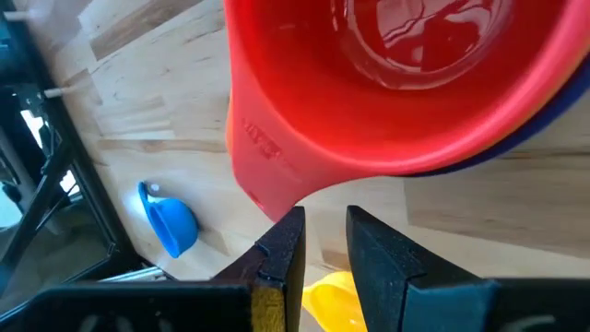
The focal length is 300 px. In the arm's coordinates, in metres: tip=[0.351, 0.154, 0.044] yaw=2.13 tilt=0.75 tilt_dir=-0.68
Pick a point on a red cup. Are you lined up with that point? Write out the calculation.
Red cup: pixel (396, 83)
Going straight down, the gripper lands at: (393, 161)
Gap right in the image ≈ 0.003 m
Gap up in the image ≈ 0.042 m
Image right, in the arm's axes = (cos(yaw), sin(yaw)) = (cos(2.13), sin(2.13)) = (-0.531, 0.848)
Image up, in the arm's axes = (-sin(yaw), cos(yaw)) = (-0.848, -0.531)
Move = gap right · image right + gap up · image up = 0.003 · (-0.531, 0.848) + 0.042 · (-0.848, -0.531) = (-0.037, -0.020) m
New position = tip + move = (0.351, 0.154) + (-0.037, -0.020) = (0.314, 0.134) m
Distance to move = √((-0.037)² + (-0.020)²) = 0.042 m
Lined up (within 0.02 m)? 0.042 ≥ 0.02, so no
